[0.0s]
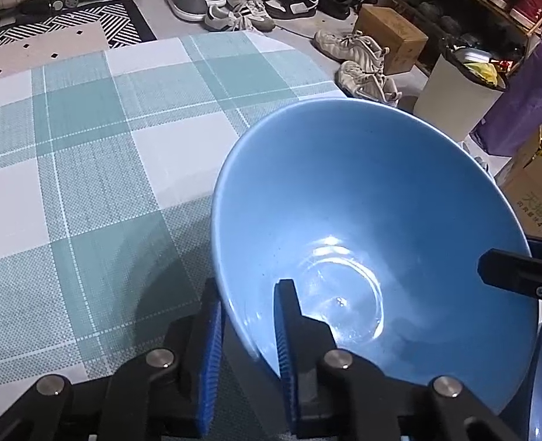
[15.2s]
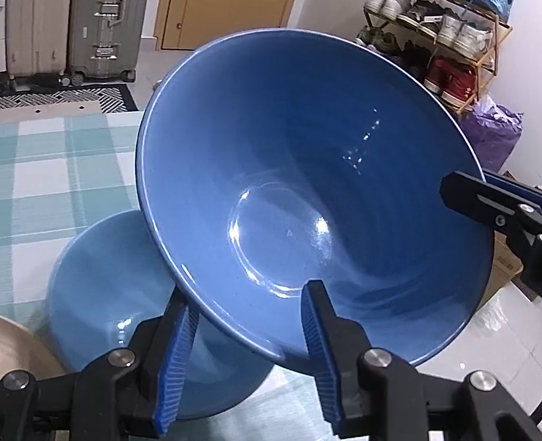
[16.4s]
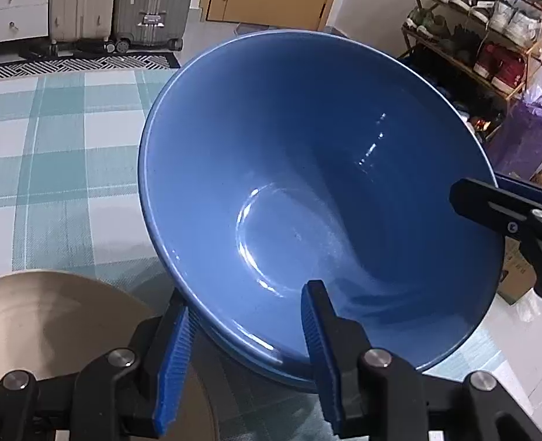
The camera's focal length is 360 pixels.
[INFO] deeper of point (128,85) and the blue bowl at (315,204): point (128,85)
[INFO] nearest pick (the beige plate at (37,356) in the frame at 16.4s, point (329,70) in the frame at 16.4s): point (329,70) in the frame at 16.4s
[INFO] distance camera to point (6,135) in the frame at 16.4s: 43.6 cm
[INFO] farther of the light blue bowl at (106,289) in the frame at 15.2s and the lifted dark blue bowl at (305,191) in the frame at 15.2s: the light blue bowl
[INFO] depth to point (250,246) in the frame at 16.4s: 21.3 cm
